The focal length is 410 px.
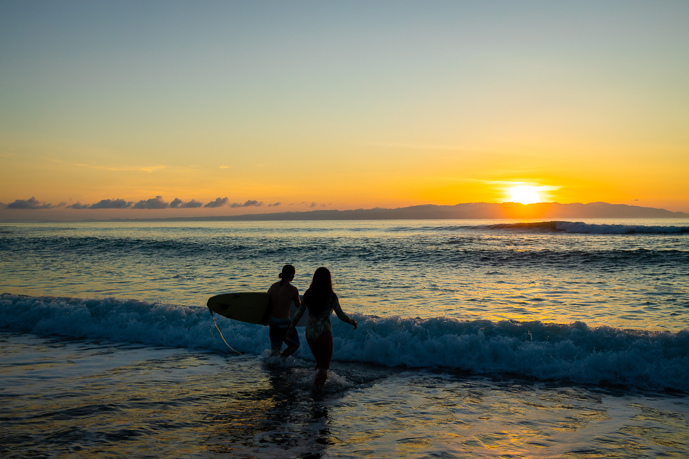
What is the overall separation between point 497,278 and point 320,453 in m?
15.7

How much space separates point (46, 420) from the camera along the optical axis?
5090 millimetres

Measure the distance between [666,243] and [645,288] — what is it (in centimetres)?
2238

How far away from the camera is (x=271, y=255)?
98.0 ft

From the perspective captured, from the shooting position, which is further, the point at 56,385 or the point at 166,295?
the point at 166,295

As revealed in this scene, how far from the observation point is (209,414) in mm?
5426

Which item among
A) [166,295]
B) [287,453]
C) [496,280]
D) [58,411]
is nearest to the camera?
[287,453]

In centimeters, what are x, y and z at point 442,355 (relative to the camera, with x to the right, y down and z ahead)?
(201, 260, 838)

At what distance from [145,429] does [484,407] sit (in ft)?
14.9

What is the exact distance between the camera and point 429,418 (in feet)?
17.7

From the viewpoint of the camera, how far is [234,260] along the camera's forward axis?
27109 millimetres

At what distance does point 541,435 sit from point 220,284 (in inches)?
553

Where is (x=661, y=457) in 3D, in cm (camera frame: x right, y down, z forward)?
(341, 245, 438)

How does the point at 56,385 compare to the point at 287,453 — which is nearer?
the point at 287,453

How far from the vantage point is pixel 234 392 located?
250 inches

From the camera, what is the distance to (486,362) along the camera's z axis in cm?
806

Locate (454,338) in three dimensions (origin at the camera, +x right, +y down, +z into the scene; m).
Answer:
(2.30, 2.28, 8.51)

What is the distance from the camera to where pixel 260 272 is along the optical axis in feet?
68.0

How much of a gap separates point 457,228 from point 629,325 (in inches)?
2353

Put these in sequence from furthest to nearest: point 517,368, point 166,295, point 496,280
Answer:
point 496,280 > point 166,295 > point 517,368

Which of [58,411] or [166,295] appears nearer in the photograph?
[58,411]

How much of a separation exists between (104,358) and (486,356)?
25.3 ft

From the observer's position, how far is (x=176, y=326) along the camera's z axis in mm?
10242
